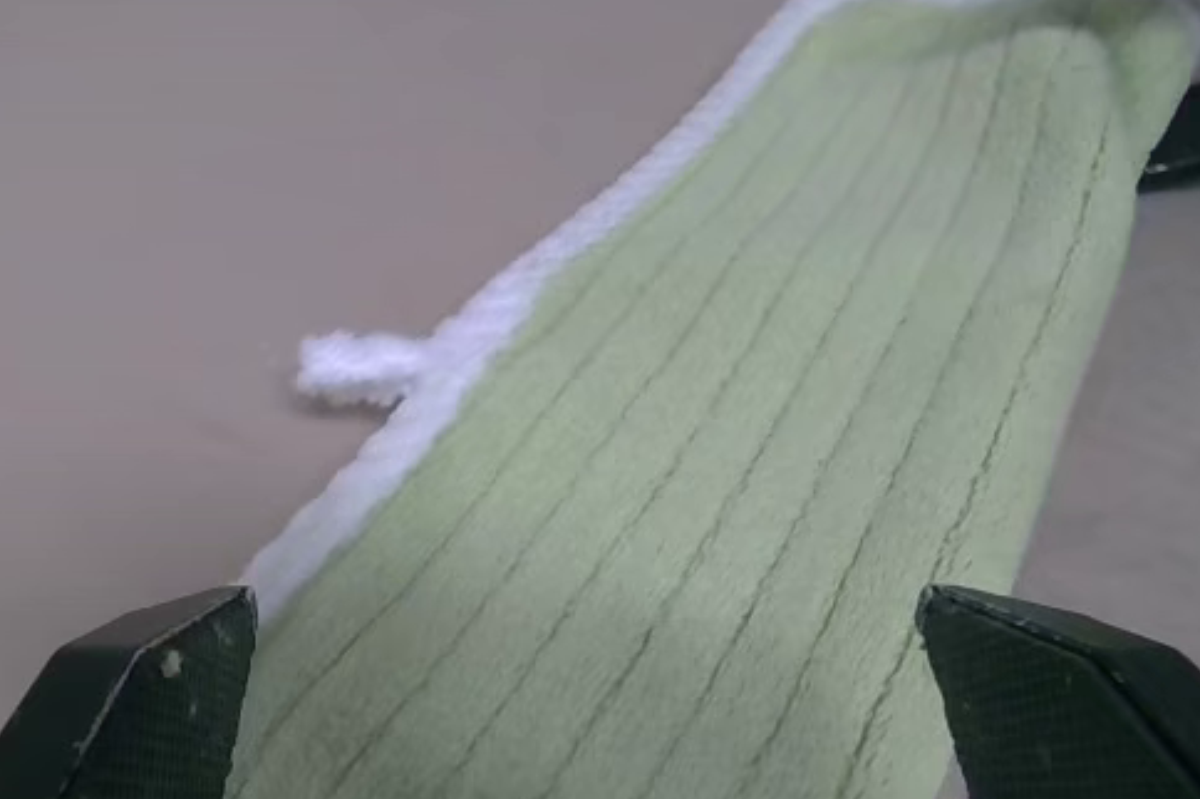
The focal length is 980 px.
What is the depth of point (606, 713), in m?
0.146
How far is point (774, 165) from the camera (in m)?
0.246
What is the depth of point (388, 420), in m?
0.187
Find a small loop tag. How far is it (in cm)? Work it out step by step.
Position in the image: (353, 368)
Endpoints: (299, 367), (420, 374)
Span in pixels = √((420 − 299)² + (374 − 367)²) = 121 px
Actual span ≈ 2.6 cm
Distance from the camera = focal length × actual span / span in pixels = 980 × 2.6 / 121 = 21.1 cm
